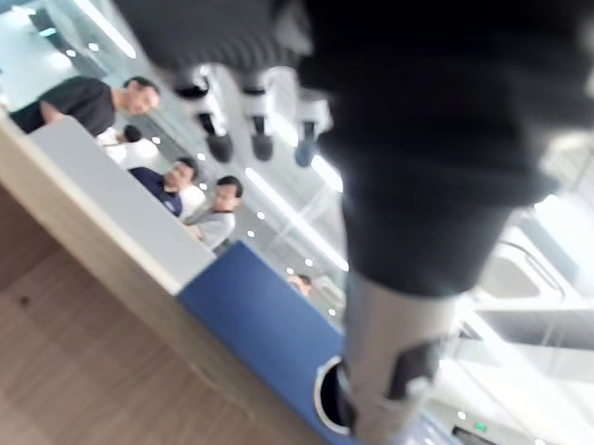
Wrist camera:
the point at (x=264, y=359) further than 3 in from cam
Answer:
yes
At what distance from the camera does the point at (x=191, y=270) appear?
Answer:
approximately 8.7 in
What's the distance to the point at (x=387, y=286) from the camera position?
Answer:
approximately 2.6 in
